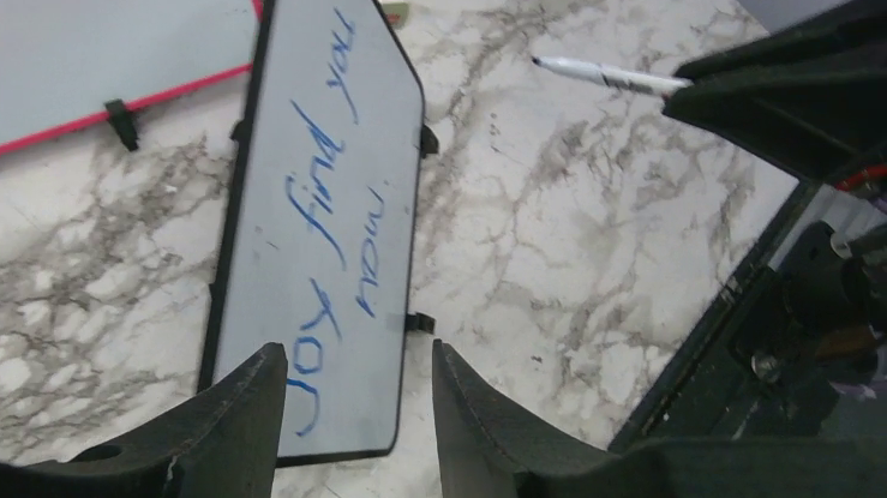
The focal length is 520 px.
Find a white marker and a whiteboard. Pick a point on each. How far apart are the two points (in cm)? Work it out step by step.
White marker: pixel (609, 77), depth ≈ 25.1 cm
Whiteboard: pixel (312, 279), depth ≈ 27.1 cm
Difference across the image ≈ 17.6 cm
Depth difference = 27.1 − 25.1 = 2.0 cm
Total distance = √(difference across the image² + depth difference²) = √(17.6² + 2.0²) = 17.7 cm
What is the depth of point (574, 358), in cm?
44.7
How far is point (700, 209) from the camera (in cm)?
52.0
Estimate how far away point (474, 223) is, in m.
0.458
